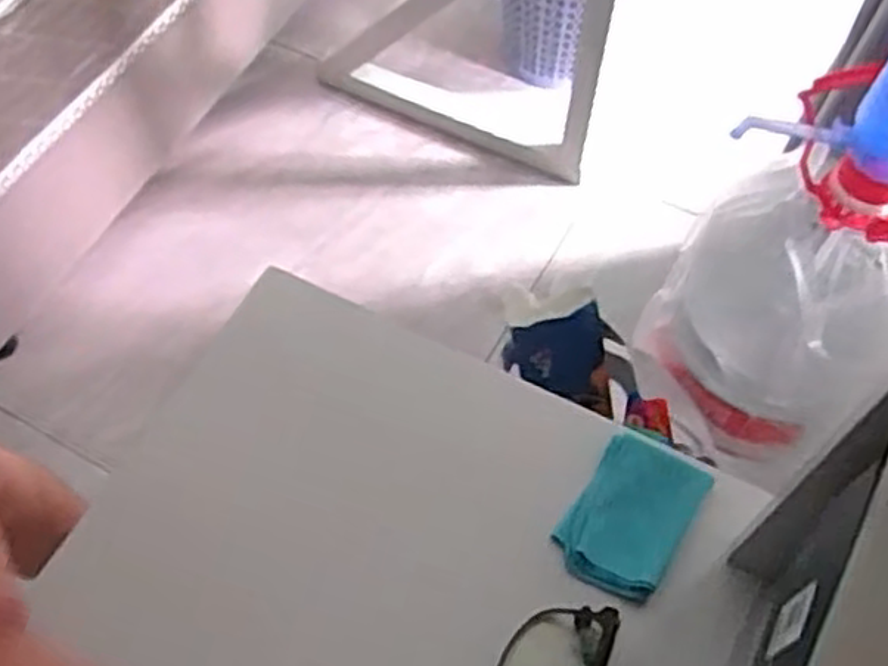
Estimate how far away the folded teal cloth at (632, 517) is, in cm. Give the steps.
Opposite edges: (664, 445), (588, 585)
Physical size: about 7.2 cm
Size in pixels = sqrt((664 - 588)^2 + (585 - 445)^2) = 159 px
Focal length: about 930 px
Distance from the camera = focal length * physical size / size in pixels = 930 * 7.2 / 159 = 42.1 cm
